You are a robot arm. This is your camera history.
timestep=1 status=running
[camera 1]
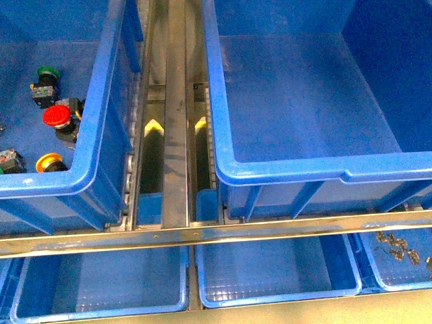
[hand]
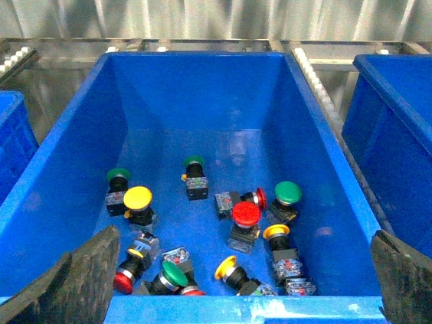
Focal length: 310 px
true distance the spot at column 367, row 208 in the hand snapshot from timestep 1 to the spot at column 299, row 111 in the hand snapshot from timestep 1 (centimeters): 23.4
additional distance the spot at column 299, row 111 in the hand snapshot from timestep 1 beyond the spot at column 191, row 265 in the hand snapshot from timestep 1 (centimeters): 8.4
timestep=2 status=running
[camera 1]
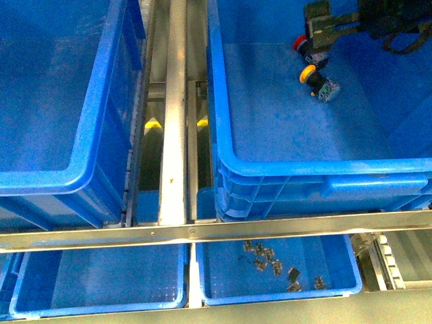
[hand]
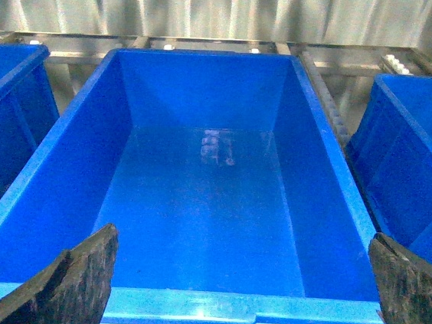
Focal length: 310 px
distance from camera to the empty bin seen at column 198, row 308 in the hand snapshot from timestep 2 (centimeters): 20.2
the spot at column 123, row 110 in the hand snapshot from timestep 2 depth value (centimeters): 63.0
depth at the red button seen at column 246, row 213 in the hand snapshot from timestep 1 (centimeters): 41.4
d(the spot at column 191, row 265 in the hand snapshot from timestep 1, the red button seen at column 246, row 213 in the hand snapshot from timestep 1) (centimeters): 10.1
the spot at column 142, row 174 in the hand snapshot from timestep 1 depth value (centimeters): 58.0
